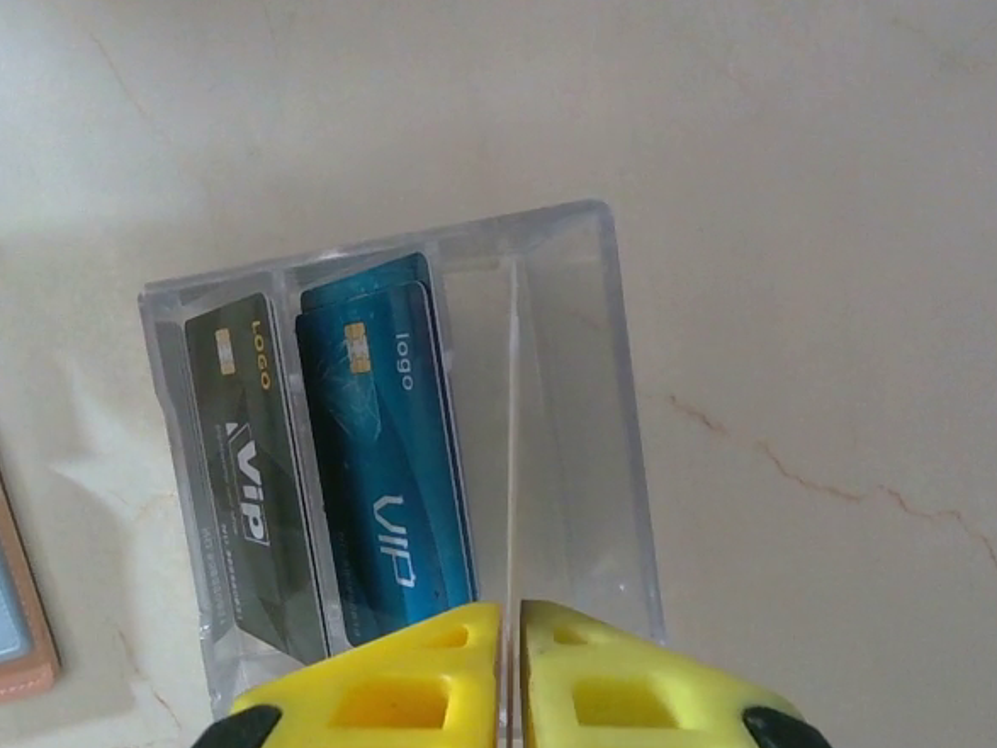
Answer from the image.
> How far apart are the jaw tips and the card holder at (9, 658) (m)?
0.176 m.
